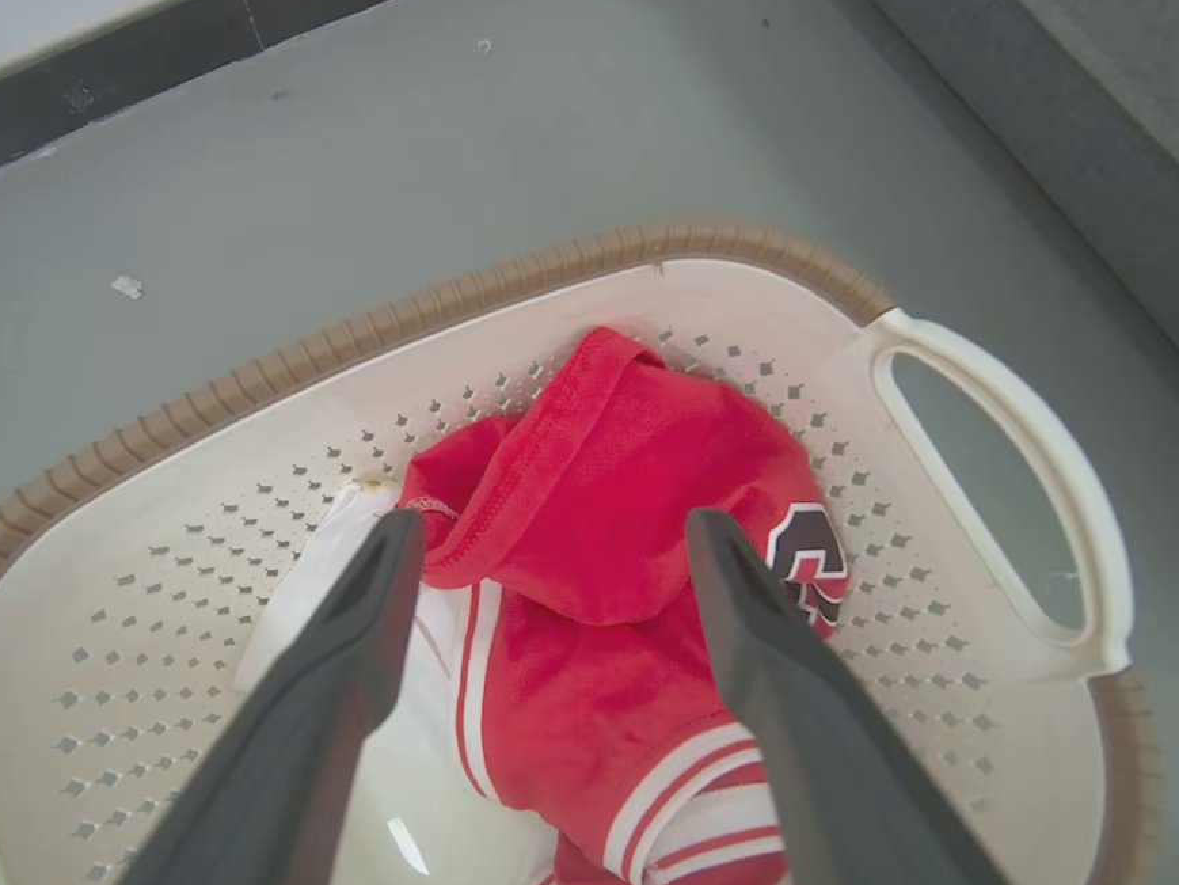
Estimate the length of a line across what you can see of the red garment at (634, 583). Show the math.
Actual size ≈ 17.0 cm
Opposite edges: (580, 347), (700, 869)
Size in the image = sqrt((700 - 580)^2 + (869 - 347)^2) = 536 px
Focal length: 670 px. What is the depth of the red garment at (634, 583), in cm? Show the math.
Distance = focal length * actual size / size in the image = 670 * 17.0 / 536 = 21.2 cm
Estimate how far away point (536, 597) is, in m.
0.230
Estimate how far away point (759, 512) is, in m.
0.228
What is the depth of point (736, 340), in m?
0.234
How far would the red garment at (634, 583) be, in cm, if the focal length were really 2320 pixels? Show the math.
Distance = focal length * actual size / size in the image = 2320 * 17.0 / 536 = 73.6 cm
